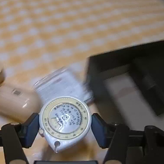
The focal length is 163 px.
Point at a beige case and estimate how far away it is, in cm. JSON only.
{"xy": [16, 103], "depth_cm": 21.0}
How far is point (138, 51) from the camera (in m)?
0.253
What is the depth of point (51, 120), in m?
0.131
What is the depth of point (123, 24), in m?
0.380
